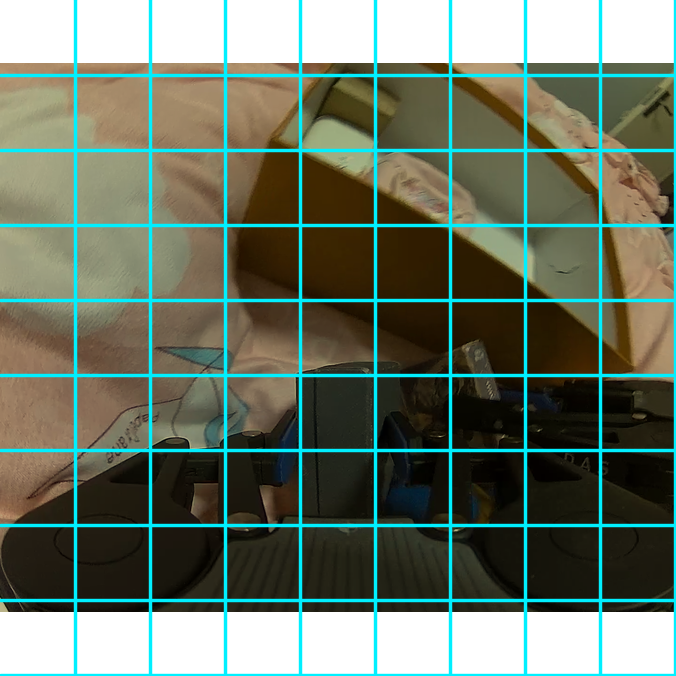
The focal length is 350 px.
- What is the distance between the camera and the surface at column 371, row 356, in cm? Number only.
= 24.0
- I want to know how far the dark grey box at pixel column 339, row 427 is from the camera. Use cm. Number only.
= 13.3
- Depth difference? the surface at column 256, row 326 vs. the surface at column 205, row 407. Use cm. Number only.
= 6.1
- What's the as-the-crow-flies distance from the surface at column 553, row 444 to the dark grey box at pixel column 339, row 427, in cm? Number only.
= 9.0
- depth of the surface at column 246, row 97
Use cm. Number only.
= 20.9
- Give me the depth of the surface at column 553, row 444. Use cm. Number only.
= 12.0
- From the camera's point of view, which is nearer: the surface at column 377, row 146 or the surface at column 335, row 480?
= surface at column 335, row 480
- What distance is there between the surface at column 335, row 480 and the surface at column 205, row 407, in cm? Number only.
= 7.4
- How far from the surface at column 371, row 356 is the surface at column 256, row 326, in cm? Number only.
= 8.0
